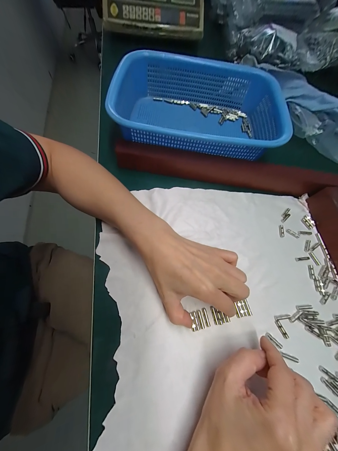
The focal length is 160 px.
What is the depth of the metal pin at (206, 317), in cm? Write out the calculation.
Opposite edges: (203, 307), (208, 326)
Physical span ≈ 2.5 cm
Span in pixels = √((208 − 203)² + (326 − 307)²) = 20 px
Depth = focal length × physical span / span in pixels = 160 × 2.5 / 20 = 20.0 cm
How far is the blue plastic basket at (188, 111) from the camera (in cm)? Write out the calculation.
Opposite edges: (106, 92), (291, 122)
Physical span ≈ 35.2 cm
Span in pixels = √((291 − 106)² + (122 − 92)²) = 187 px
Depth = focal length × physical span / span in pixels = 160 × 35.2 / 187 = 30.1 cm
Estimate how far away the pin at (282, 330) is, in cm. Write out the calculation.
Opposite edges: (275, 320), (287, 339)
Physical span ≈ 2.8 cm
Span in pixels = √((287 − 275)² + (339 − 320)²) = 22 px
Depth = focal length × physical span / span in pixels = 160 × 2.8 / 22 = 20.4 cm
